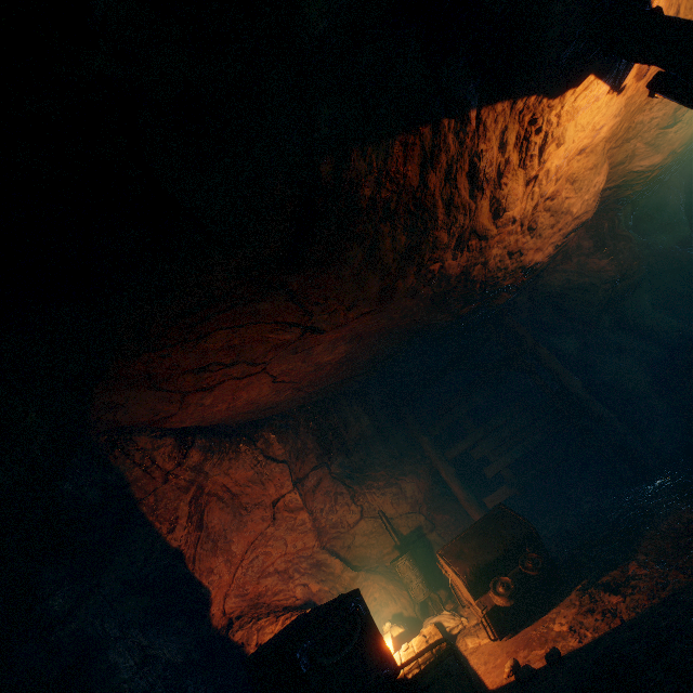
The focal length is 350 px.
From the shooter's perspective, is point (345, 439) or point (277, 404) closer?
point (277, 404)

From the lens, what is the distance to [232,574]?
6945 millimetres

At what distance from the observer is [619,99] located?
16.8ft

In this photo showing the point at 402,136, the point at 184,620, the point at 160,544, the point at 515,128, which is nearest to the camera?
the point at 402,136

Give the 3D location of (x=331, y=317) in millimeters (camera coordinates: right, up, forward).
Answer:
(-189, 371, 4477)

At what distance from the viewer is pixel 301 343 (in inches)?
216

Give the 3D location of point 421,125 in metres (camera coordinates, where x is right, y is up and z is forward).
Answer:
(0.72, 2.12, 3.32)

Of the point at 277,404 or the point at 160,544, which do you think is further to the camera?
the point at 277,404

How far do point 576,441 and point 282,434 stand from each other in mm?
6508

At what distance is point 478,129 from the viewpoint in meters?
3.79

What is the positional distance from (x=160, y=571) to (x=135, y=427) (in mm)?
2633

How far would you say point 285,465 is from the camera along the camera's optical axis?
7.82 m

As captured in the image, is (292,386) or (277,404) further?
(277,404)

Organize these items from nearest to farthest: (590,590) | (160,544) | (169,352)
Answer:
(169,352), (590,590), (160,544)

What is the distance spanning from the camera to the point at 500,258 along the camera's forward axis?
5859 mm

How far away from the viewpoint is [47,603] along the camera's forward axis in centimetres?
448

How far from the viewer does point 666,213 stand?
932cm

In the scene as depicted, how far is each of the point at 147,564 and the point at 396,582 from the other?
17.5 feet

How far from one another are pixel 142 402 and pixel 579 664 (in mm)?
5929

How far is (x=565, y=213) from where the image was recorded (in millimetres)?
6309

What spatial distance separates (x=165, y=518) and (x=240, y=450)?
1.72 m

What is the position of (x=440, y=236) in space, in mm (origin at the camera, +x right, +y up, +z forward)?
(1167, 1369, 4316)

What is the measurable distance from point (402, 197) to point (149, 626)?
295 inches
